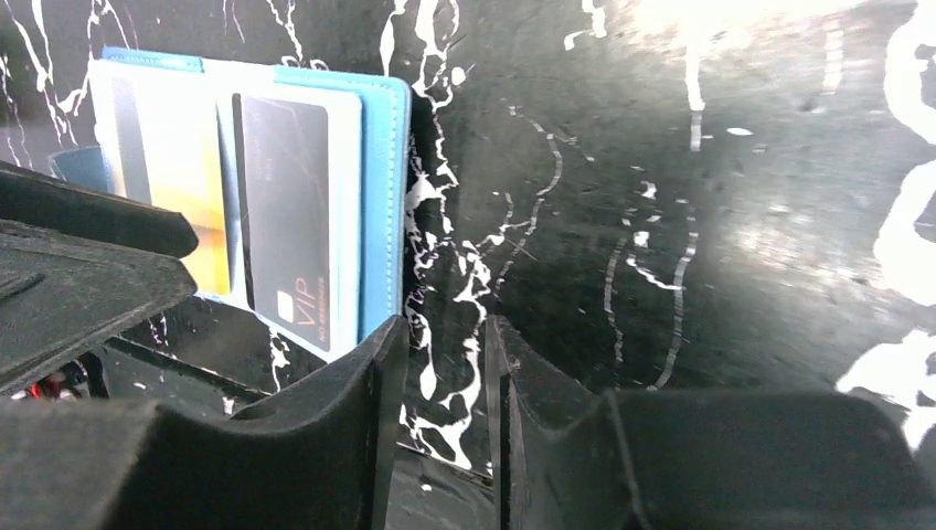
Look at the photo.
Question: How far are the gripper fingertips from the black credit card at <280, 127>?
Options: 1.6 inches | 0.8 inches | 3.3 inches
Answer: 3.3 inches

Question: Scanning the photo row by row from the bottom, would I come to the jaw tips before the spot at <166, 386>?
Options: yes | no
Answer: no

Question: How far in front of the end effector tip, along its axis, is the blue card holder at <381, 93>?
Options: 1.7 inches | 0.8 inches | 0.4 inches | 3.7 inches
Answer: 1.7 inches

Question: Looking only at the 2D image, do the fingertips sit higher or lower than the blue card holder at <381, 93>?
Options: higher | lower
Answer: lower

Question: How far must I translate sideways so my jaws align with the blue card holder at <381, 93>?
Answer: Left: 0.6 inches

